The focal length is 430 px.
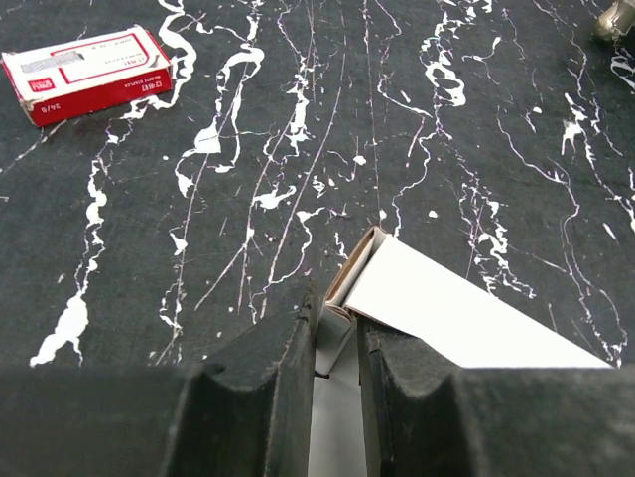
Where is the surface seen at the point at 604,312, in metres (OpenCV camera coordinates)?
(0.139, 0.036, 0.197)

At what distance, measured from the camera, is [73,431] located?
0.104 ft

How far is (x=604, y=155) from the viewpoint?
0.258 meters

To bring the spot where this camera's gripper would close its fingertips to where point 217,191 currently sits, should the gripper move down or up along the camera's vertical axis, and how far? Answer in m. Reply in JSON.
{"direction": "up", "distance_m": 0.042}

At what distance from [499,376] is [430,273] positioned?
0.242 feet

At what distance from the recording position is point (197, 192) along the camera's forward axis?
8.18 inches

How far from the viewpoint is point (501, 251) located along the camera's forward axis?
8.26 inches

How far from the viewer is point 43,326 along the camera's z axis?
0.167 metres

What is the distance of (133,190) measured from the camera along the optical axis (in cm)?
20.4

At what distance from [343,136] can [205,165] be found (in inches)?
3.00

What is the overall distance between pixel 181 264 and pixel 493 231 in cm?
15.2

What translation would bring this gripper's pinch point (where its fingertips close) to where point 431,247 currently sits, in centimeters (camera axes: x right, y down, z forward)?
(4.9, -1.5, 5.7)

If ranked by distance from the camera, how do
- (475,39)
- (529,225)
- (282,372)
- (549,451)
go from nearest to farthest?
(549,451)
(282,372)
(529,225)
(475,39)

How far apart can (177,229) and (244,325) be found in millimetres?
55

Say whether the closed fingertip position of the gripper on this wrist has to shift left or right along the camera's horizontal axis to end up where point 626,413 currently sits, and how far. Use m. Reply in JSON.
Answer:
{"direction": "right", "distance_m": 0.016}

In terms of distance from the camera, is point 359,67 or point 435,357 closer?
point 435,357

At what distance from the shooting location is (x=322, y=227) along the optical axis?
20.6cm

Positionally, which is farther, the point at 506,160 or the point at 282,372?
the point at 506,160

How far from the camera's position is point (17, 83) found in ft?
0.684

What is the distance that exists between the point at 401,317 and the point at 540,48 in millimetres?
309

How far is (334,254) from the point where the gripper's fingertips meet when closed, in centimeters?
5.0

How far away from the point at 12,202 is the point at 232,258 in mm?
99

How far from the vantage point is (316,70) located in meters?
0.267

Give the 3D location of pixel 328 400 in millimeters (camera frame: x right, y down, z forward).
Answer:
(5, 62, 163)

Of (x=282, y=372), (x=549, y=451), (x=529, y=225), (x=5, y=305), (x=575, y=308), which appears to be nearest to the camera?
(x=549, y=451)

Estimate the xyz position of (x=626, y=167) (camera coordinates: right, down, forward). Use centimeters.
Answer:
(19.3, -4.4, 25.5)

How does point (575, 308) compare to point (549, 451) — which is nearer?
point (549, 451)
